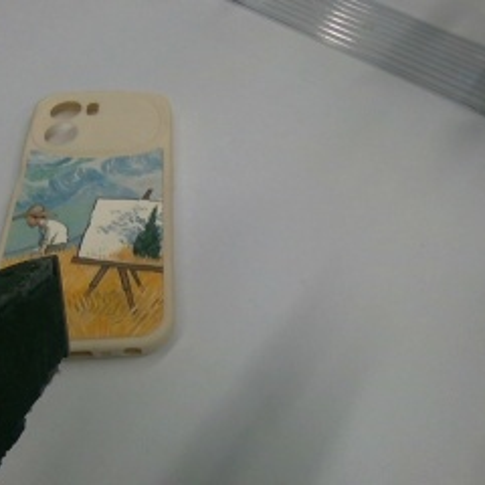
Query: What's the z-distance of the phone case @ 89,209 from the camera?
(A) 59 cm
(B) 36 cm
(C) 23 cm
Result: (C) 23 cm
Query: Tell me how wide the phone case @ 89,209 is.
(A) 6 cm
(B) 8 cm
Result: (B) 8 cm
